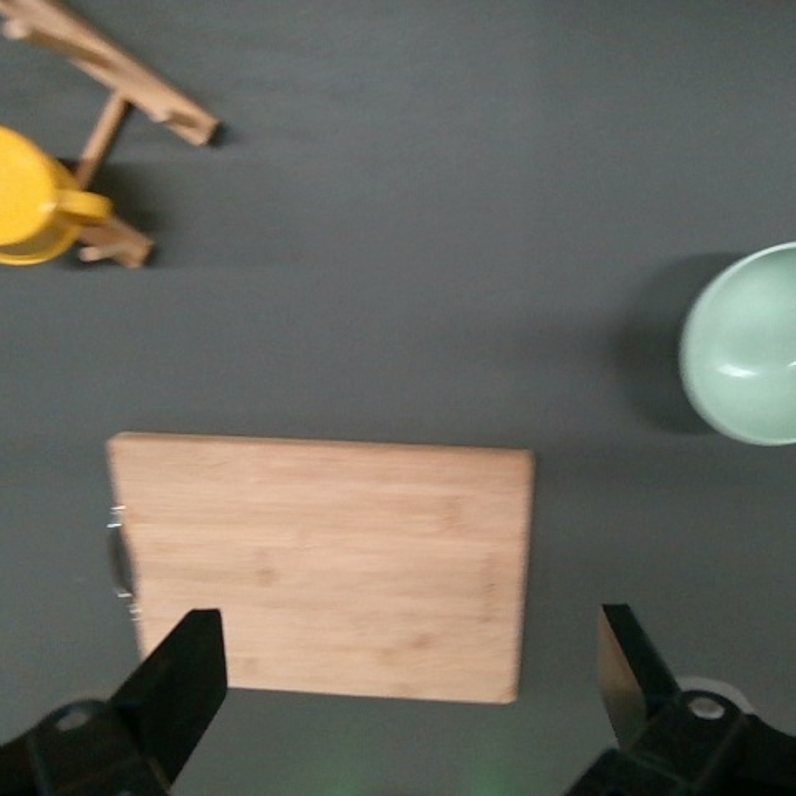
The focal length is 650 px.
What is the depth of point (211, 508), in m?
0.519
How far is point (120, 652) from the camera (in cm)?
58.4
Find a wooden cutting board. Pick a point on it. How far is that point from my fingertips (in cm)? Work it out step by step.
Where the fingertips would meet: pixel (413, 648), depth ≈ 16.4 cm
Wooden cutting board: pixel (362, 567), depth ≈ 52.8 cm
Ahead = object depth - fingertip depth = 52.8 - 16.4 = 36.4 cm
Right of the fingertips ≈ -6.5 cm
Down from the fingertips ≈ 7.2 cm
Total distance = √(ahead² + right² + down²) = √(36.4² + (-6.5)² + 7.2²) = 37.7 cm
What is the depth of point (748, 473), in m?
0.500
